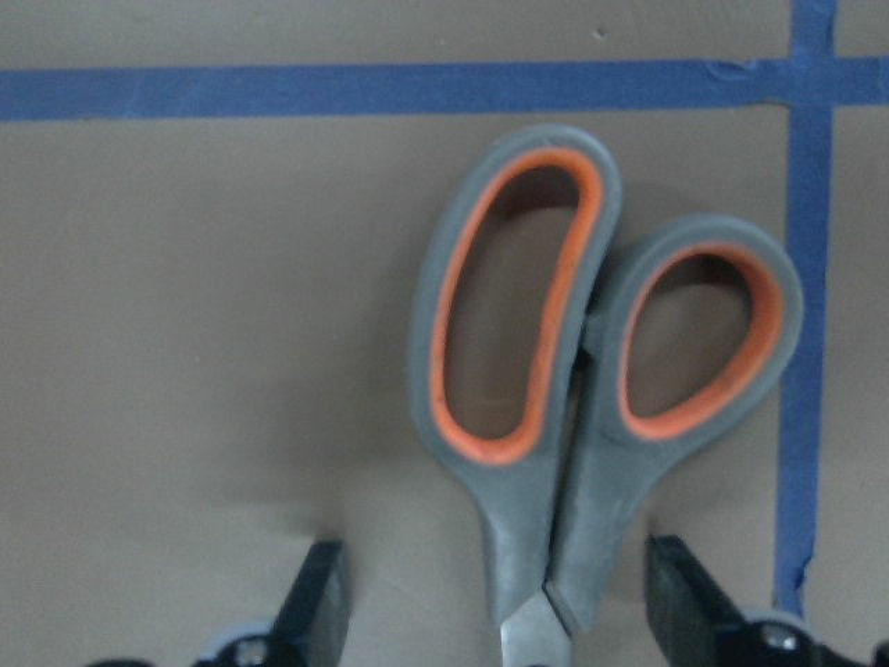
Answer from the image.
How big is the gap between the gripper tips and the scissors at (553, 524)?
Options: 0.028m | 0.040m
0.028m

